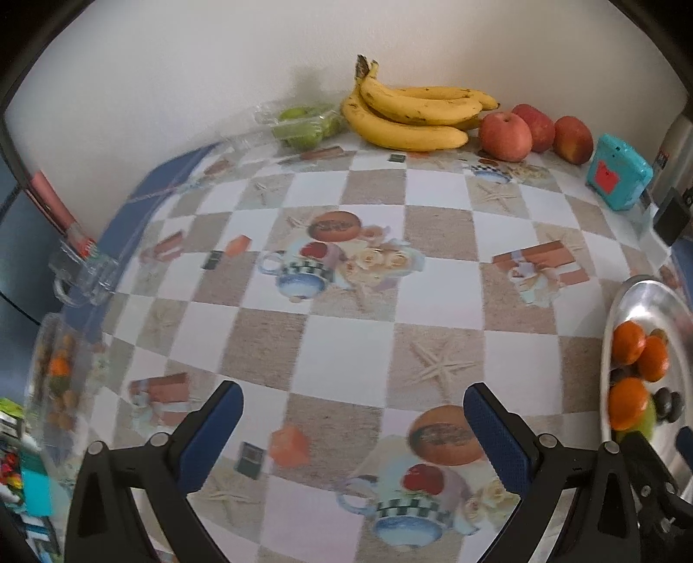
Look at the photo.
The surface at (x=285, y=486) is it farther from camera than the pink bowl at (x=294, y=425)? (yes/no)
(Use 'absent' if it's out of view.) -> absent
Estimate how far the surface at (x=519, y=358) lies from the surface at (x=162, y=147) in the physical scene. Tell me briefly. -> A string stretched from the surface at (x=162, y=147) to the surface at (x=519, y=358) would measure 31.2 in.
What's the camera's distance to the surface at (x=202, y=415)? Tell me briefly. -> The z-distance from the camera to the surface at (x=202, y=415) is 3.0 in.
